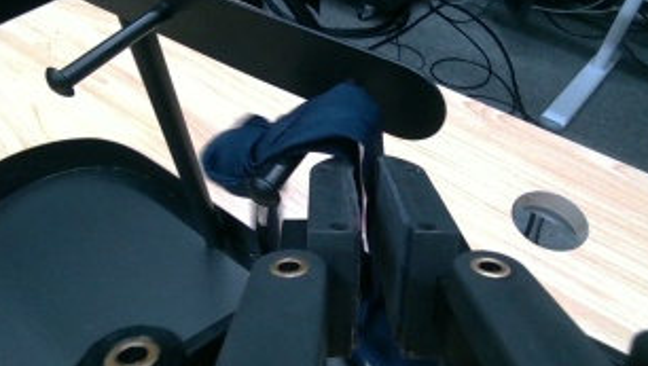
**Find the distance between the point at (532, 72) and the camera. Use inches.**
About 57.2 inches from the camera.

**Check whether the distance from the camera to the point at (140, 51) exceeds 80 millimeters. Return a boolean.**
True

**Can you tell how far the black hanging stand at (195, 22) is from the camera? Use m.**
Close to 0.139 meters.

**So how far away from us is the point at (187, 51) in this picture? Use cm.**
The point at (187, 51) sits about 44.6 centimeters away.

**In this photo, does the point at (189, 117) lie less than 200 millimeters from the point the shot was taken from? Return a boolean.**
False

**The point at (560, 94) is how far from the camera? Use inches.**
Looks like 54.5 inches.

